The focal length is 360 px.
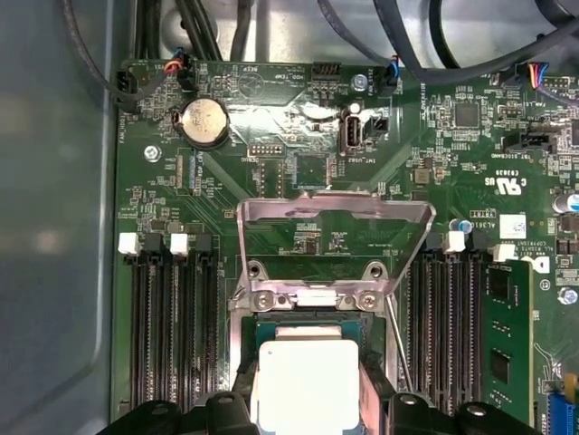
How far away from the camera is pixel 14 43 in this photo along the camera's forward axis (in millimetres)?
100

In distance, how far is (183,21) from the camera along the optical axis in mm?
177

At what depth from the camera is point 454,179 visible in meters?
0.17

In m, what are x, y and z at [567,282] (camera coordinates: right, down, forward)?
(0.134, 0.029, 0.170)

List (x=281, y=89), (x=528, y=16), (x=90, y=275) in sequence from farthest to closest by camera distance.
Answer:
(x=528, y=16) → (x=281, y=89) → (x=90, y=275)

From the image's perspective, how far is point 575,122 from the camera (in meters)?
0.17

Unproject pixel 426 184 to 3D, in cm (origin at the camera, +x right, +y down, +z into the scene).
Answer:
(6.5, -1.8, 16.7)

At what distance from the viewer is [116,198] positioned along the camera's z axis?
16.1 cm

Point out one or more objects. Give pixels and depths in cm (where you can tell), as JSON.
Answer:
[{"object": "green board", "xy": [271, 137], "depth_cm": 16.6}, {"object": "metal clamp plate", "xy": [335, 206]}, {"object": "round coin battery", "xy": [204, 122], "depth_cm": 15.9}]

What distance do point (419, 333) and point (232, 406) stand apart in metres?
0.10

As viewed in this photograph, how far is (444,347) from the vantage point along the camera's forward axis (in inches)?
6.41

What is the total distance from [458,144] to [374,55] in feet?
0.19

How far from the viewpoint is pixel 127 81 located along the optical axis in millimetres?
155

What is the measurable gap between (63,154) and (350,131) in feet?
0.37

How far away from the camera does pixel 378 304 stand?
0.527 feet

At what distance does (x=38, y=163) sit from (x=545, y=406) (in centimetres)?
23.4

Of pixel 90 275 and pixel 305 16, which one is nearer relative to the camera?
pixel 90 275

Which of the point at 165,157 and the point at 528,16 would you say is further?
the point at 528,16
